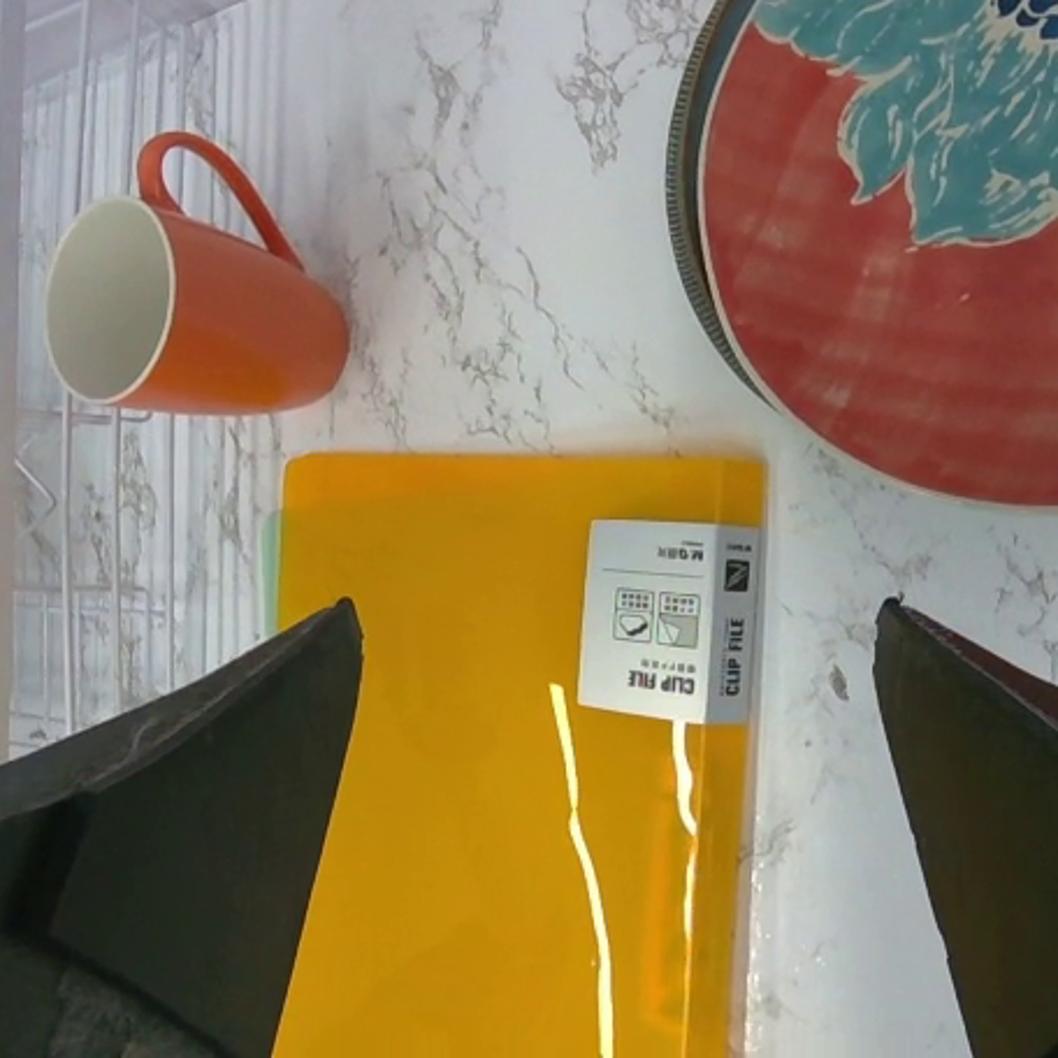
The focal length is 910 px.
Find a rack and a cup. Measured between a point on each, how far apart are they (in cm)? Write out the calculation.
Rack: pixel (91, 569), depth: about 51.3 cm
Cup: pixel (175, 316), depth: about 33.4 cm
Difference across the image: about 17.4 cm
Depth difference = 51.3 - 33.4 = 17.9 cm
Straight-line distance = sqrt(difference across the image^2 + depth difference^2) = sqrt(17.4^2 + 17.9^2) = 25.0 cm
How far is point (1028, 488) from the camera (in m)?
0.24
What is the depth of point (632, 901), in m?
0.33
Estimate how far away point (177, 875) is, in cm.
9.0
